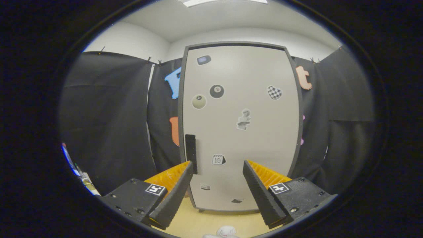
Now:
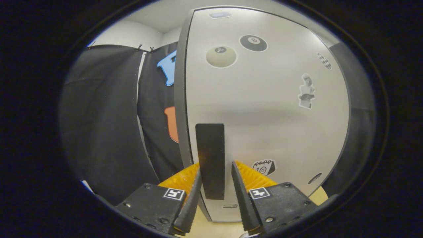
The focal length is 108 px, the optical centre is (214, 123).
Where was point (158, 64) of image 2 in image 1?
[166, 78]
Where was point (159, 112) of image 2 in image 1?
[165, 120]
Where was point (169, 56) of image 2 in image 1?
[174, 72]
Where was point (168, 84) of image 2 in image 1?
[173, 97]
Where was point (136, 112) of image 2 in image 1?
[145, 119]
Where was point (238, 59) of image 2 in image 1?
[207, 104]
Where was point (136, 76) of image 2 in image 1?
[146, 87]
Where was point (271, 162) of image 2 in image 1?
[221, 156]
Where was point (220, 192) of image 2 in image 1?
[194, 168]
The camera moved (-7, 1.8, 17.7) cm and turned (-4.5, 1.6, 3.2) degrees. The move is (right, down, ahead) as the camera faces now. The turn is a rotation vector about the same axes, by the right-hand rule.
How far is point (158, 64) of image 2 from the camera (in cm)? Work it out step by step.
Match in image 1: (166, 78)
Lens distortion: too large to triangulate
Depth ~ 73.8 cm
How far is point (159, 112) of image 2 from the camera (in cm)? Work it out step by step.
Match in image 1: (165, 120)
Lens distortion: too large to triangulate
Depth ~ 77.6 cm
